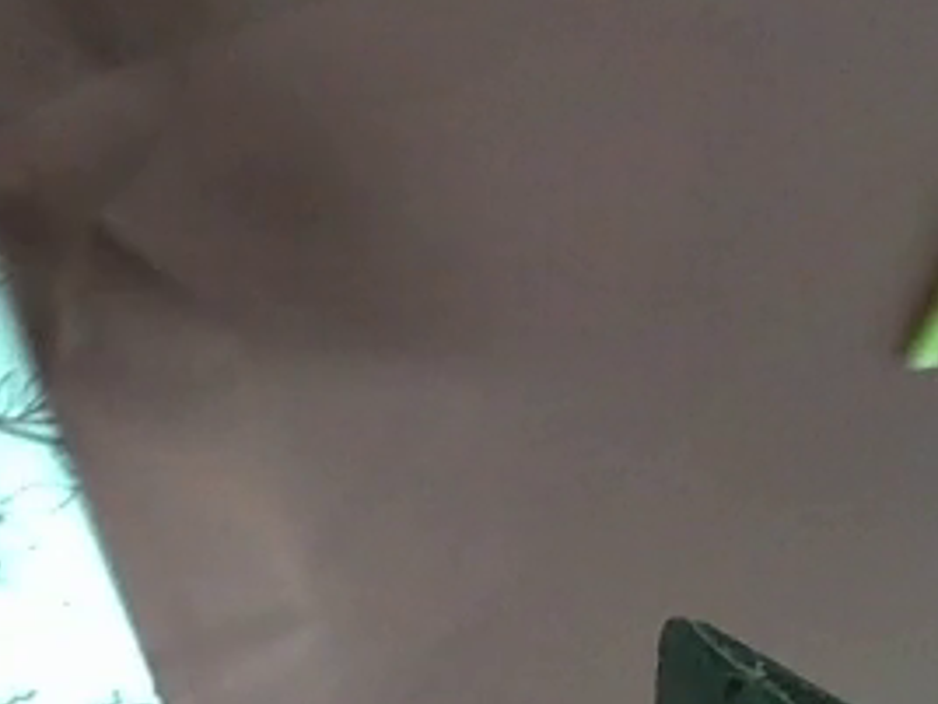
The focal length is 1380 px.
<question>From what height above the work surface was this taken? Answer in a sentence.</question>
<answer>The camera is 15.0 cm above the work surface.</answer>
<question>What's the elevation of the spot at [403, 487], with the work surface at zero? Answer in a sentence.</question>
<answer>Measured up from the work surface, the spot at [403, 487] is at 0.0 cm.</answer>
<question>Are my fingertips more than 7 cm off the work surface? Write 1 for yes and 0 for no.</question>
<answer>0</answer>
